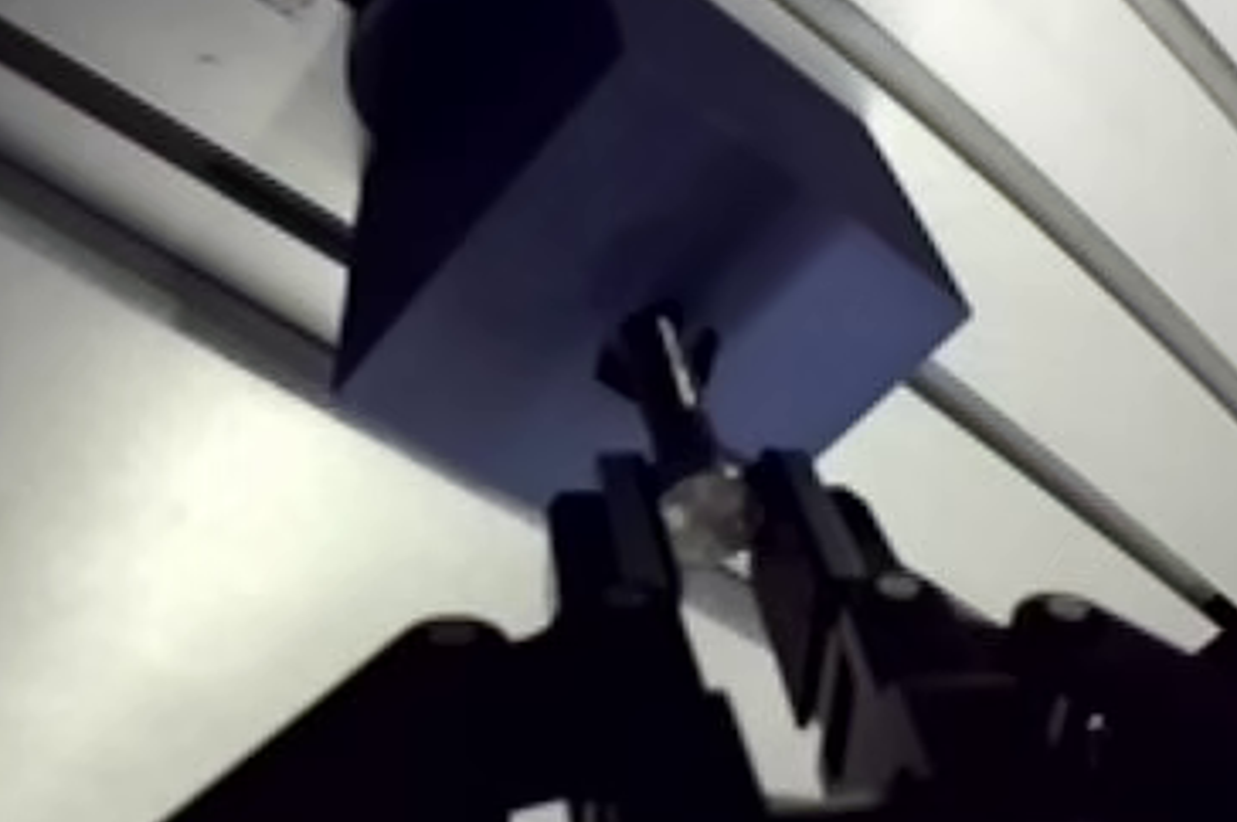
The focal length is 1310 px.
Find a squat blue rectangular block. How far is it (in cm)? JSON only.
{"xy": [603, 202], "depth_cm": 18.8}
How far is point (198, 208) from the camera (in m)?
0.269
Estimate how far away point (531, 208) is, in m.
0.188
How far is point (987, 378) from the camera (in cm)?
29.4
